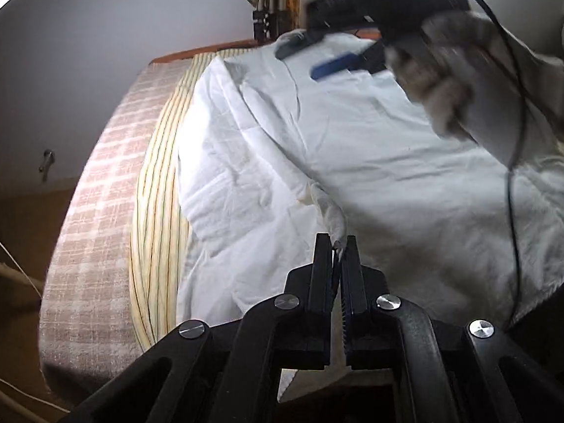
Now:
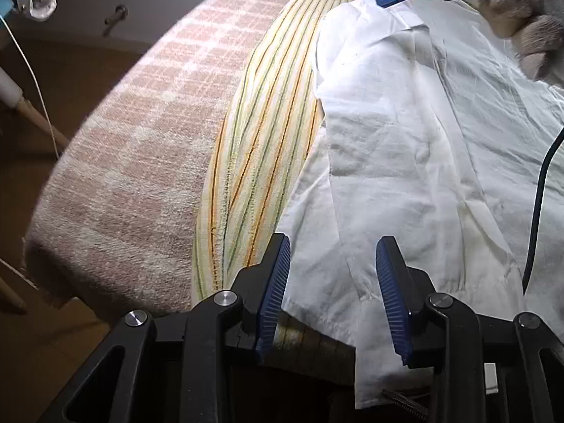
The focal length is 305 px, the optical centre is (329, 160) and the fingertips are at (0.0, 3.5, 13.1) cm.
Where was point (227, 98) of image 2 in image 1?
[129, 222]
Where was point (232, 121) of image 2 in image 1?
[135, 238]
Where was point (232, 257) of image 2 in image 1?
[157, 332]
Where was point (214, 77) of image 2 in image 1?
[118, 208]
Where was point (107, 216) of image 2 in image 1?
[82, 331]
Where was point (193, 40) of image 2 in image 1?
[98, 181]
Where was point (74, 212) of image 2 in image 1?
[62, 335]
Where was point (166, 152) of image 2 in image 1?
[102, 276]
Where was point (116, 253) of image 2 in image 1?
[94, 352]
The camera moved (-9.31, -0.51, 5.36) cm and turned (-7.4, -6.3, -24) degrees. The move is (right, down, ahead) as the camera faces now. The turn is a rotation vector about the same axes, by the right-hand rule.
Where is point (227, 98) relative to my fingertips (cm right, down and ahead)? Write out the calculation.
In image 1: (129, 222)
Lens distortion: too large to triangulate
Depth ~ 21.6 cm
Right of the camera ~ -7.7 cm
Down from the camera ~ -4.7 cm
From the fingertips = (right, down, depth) - fingertips = (-7.7, -4.7, 21.6) - (0.0, 3.5, 13.1) = (-7.7, -8.2, 8.5) cm
Would closing now pinch that exact spot? no
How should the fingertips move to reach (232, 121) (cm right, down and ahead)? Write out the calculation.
In image 1: (135, 238)
Lens distortion: too large to triangulate
Depth ~ 20.1 cm
Right of the camera ~ -6.7 cm
Down from the camera ~ -2.7 cm
From the fingertips = (right, down, depth) - fingertips = (-6.7, -2.7, 20.1) - (0.0, 3.5, 13.1) = (-6.7, -6.2, 7.0) cm
Would closing now pinch that exact spot? no
